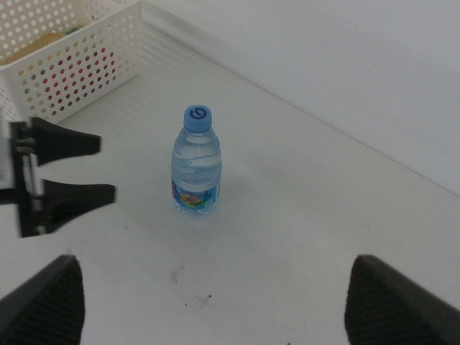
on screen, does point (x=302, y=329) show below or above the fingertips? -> Point (x=302, y=329) appears below the fingertips in the photo.
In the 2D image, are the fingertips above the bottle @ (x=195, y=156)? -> No.
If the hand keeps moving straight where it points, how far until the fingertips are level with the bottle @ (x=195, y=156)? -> Estimated 375 mm.
